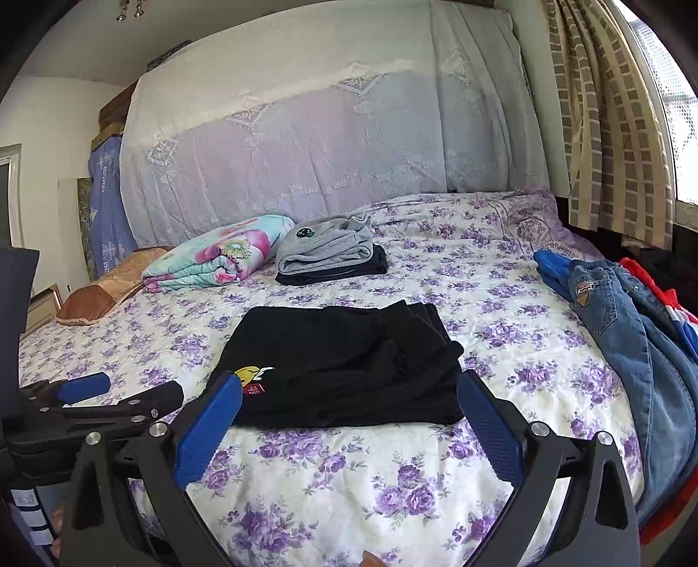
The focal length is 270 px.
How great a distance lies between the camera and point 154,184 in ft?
3.02

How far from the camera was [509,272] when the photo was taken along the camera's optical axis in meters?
0.54

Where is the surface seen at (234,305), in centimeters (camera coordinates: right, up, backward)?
(-24.5, -1.7, -52.7)

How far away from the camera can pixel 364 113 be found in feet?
2.65

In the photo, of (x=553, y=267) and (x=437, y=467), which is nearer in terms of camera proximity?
(x=437, y=467)

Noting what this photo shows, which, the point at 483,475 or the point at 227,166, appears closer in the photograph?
the point at 483,475

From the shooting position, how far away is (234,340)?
337 mm

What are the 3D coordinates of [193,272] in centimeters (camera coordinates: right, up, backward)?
(-45.2, 7.1, -67.6)

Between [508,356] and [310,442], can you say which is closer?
[310,442]

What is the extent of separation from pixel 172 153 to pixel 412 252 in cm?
109.8

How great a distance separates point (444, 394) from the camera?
0.22 metres

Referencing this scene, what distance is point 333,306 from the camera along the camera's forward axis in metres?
0.35

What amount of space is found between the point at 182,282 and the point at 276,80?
86.1cm

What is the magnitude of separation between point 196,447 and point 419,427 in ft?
0.63

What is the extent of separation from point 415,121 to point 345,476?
99.5 centimetres

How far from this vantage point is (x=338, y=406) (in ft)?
0.72

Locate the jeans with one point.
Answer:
(628, 323)

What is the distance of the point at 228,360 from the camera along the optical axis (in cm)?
30.7
